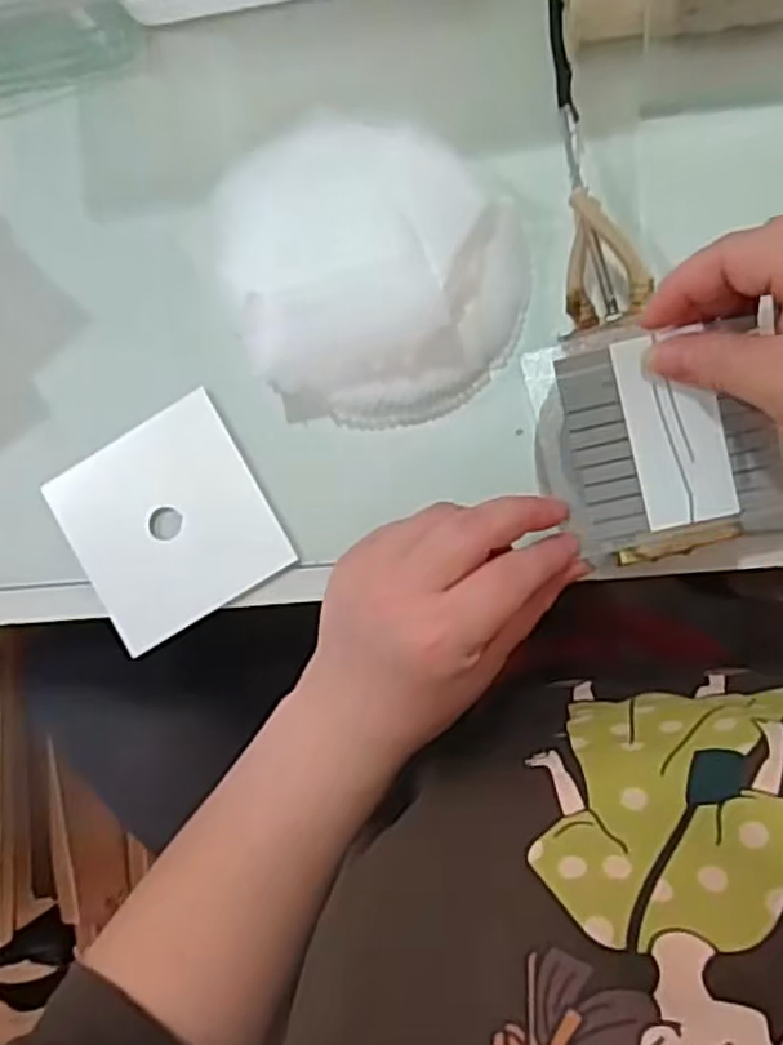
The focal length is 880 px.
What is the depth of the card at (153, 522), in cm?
43.1
